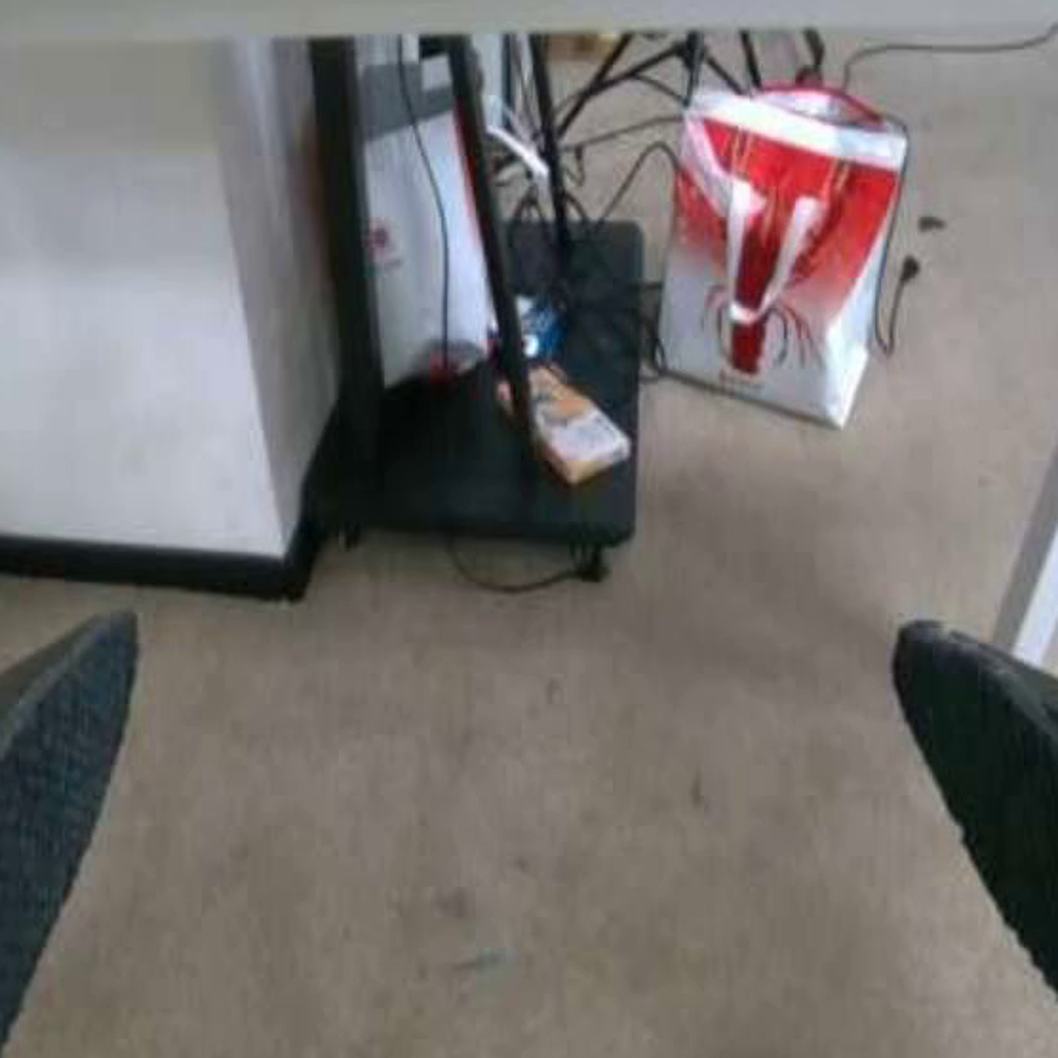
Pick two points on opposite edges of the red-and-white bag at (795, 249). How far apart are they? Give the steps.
Real span ≈ 27.2 cm
Edge pixels: (671, 226), (879, 266)
Span in the image = √((879 - 671)² + (266 - 226)²) = 212 px
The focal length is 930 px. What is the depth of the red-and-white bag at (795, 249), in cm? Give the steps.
Distance = focal length · real span / span in the image = 930 · 27.2 / 212 = 119.3 cm
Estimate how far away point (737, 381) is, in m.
1.331
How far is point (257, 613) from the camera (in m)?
1.122
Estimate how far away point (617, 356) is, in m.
1.282
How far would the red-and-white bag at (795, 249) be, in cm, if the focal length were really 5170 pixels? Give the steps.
Distance = focal length · real span / span in the image = 5170 · 27.2 / 212 = 663.3 cm
